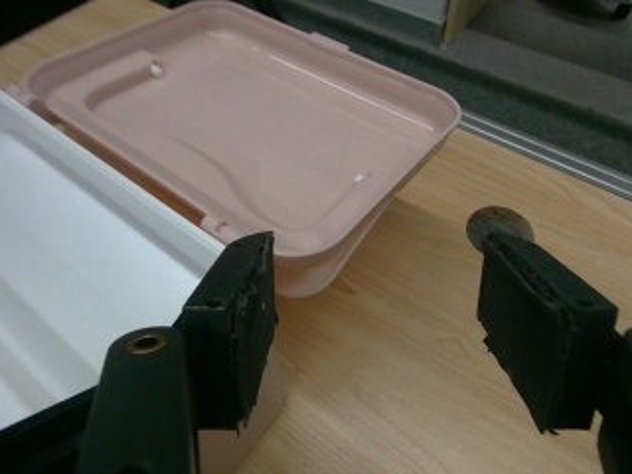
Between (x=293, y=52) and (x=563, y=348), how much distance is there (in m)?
0.278

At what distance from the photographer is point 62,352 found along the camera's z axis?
0.571 feet

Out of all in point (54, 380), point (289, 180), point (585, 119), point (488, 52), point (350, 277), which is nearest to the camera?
point (54, 380)

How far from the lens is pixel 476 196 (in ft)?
1.089

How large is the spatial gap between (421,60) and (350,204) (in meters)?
1.359

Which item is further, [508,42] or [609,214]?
[508,42]

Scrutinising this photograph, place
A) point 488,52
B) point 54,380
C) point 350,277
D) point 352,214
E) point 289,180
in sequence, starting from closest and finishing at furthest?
point 54,380, point 352,214, point 289,180, point 350,277, point 488,52

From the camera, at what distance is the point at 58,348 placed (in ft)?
0.574

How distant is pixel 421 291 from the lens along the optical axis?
29.0 centimetres

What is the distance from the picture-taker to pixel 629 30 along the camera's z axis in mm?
1397

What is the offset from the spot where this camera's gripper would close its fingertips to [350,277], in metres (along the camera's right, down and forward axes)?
(0.009, 0.022, 0.188)

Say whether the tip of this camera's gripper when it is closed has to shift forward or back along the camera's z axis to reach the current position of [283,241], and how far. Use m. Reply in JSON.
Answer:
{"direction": "forward", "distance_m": 0.082}

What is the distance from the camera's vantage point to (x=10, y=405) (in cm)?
16.5

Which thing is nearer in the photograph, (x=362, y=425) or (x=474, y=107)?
(x=362, y=425)

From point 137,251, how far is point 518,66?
1467 millimetres

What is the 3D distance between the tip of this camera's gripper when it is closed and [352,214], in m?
0.092

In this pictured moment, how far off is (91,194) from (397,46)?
1439 mm

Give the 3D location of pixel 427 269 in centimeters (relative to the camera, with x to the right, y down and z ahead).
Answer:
(7.9, 2.3, 29.9)

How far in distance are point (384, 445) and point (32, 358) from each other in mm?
176

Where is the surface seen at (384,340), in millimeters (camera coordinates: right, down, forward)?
(44, 66, 272)

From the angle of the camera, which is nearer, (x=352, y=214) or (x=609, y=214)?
(x=352, y=214)

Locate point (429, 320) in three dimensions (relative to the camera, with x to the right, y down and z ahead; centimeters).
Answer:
(7.5, 5.5, 27.7)

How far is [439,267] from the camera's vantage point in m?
0.299

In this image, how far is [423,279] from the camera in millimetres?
295

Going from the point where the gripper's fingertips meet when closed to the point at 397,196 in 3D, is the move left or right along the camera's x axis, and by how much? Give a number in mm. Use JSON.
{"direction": "right", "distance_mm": 49}

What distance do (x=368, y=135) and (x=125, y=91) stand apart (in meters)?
0.160

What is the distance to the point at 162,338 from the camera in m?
0.069
